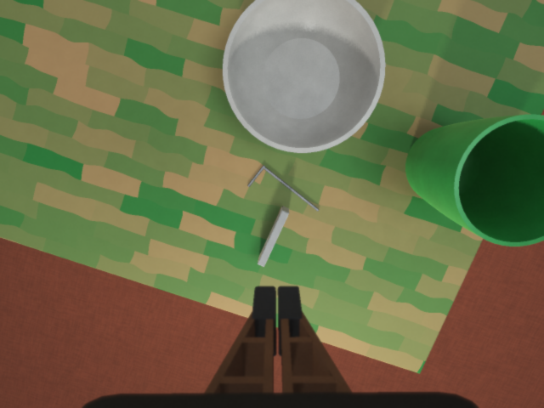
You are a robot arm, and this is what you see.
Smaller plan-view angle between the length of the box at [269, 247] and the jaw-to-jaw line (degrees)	65 degrees
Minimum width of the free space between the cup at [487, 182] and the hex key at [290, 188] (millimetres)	98 mm
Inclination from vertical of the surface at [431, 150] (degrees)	3 degrees
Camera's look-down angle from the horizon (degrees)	79 degrees
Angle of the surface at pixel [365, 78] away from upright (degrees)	27 degrees
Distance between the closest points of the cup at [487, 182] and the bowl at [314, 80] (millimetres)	59 mm
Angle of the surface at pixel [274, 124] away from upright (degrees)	40 degrees
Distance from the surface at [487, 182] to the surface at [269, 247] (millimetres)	229 mm
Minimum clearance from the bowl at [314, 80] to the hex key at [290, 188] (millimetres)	41 mm
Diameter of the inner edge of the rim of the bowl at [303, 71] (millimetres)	132 mm
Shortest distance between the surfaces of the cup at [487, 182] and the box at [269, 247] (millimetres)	126 mm
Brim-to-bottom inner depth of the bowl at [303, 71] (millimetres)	52 mm
